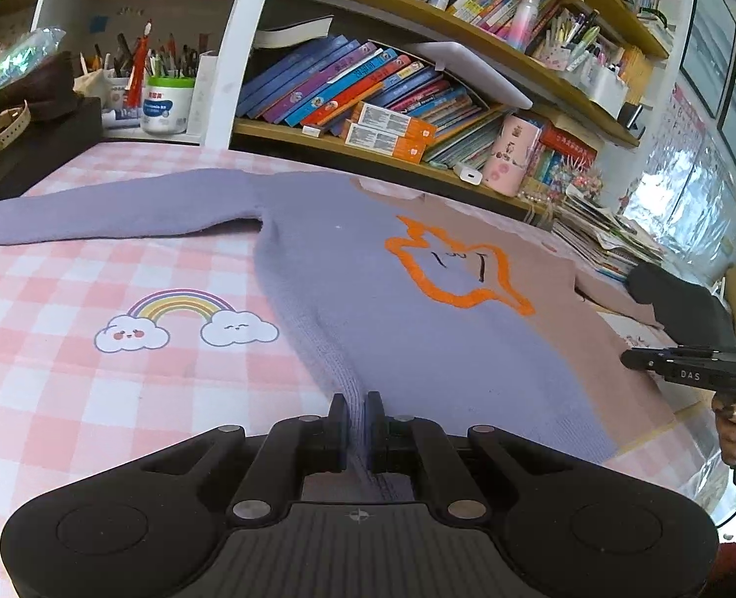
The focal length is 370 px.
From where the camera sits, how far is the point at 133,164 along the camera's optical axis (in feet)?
1.15

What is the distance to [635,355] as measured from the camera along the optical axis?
0.28m

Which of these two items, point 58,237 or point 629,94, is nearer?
point 58,237

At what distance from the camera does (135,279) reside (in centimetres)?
20.2

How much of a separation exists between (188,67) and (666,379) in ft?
2.92

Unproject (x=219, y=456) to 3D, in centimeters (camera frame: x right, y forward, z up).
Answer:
(-3.3, 7.3, -3.5)

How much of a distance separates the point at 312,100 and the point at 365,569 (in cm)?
67.8

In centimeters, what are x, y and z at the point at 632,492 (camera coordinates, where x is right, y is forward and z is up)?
(5.5, 5.3, -3.9)

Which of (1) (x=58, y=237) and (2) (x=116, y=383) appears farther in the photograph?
(1) (x=58, y=237)

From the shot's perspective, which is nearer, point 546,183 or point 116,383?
point 116,383

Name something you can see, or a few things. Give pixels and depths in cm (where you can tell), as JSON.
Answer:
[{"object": "checked cloth", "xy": [65, 392], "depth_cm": 11.9}, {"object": "sweater", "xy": [410, 318]}]

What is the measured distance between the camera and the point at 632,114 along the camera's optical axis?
0.65 m

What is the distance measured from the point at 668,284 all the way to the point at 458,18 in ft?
2.11

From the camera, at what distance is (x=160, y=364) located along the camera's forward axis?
0.16 m

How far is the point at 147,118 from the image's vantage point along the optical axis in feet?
1.61

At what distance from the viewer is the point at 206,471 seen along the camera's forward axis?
0.07 m

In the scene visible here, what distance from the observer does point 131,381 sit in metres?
0.14

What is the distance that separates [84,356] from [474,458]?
6.92 inches
